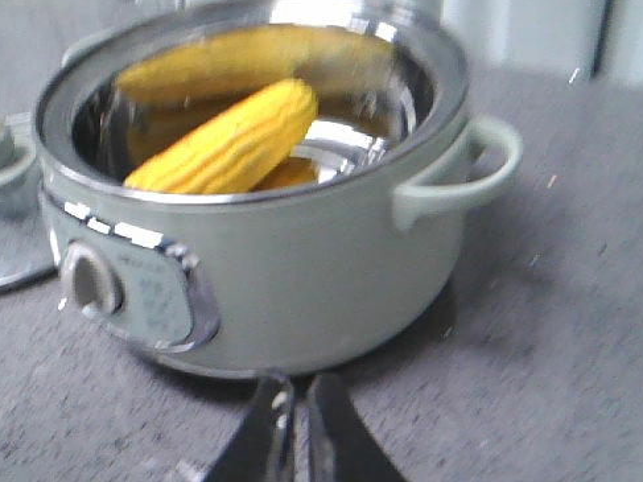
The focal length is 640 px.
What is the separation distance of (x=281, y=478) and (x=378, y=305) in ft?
0.748

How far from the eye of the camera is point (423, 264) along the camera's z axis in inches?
12.99

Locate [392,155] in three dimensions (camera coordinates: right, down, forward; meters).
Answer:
(0.031, -0.037, 0.284)

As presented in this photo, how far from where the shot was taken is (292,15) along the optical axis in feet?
1.429

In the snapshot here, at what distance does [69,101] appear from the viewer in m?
0.365

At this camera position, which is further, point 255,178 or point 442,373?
point 255,178

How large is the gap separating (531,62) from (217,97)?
327 millimetres

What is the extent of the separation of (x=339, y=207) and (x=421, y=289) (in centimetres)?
8.7

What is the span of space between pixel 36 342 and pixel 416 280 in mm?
241

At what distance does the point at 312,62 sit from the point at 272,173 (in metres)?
0.082

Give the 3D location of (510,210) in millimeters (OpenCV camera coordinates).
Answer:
(134, -21, 466)

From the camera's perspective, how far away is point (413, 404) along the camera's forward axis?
0.344 metres

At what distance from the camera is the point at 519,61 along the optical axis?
2.054 feet

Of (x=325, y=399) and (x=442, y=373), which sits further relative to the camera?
(x=442, y=373)

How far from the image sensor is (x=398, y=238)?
11.97 inches

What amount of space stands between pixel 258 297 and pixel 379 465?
0.217 meters

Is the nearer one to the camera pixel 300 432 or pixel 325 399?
pixel 325 399

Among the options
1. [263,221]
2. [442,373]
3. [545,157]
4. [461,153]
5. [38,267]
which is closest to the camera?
[263,221]

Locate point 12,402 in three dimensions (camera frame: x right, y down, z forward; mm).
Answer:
(-177, 92, 365)

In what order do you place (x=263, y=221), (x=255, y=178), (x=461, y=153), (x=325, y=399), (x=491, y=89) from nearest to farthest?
(x=325, y=399) < (x=263, y=221) < (x=461, y=153) < (x=255, y=178) < (x=491, y=89)

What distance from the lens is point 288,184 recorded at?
0.427 meters

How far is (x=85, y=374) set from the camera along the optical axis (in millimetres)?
377

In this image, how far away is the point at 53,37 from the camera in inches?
30.52
